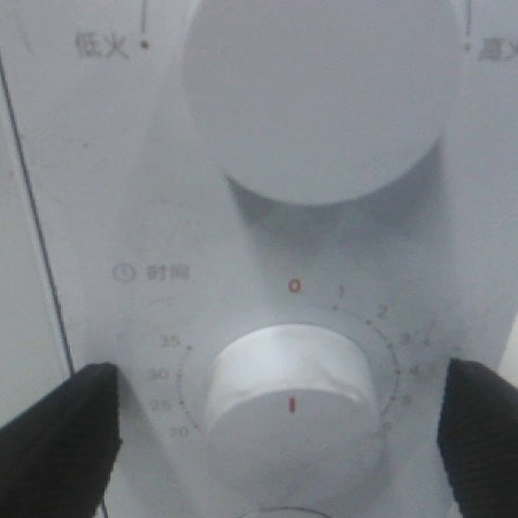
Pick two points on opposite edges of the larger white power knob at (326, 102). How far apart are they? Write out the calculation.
Physical span ~ 3.4 cm
Edges: (188, 102), (448, 102)
Span in the image = 448 - 188 = 260 px
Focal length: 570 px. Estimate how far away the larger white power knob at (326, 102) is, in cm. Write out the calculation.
Distance from the camera = focal length * physical span / span in the image = 570 * 3.4 / 260 = 7.5 cm
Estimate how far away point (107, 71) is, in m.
0.09
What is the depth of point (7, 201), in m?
0.10
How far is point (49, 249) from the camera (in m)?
0.10
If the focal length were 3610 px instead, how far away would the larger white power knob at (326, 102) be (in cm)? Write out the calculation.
Distance from the camera = focal length * physical span / span in the image = 3610 * 3.4 / 260 = 47.2 cm
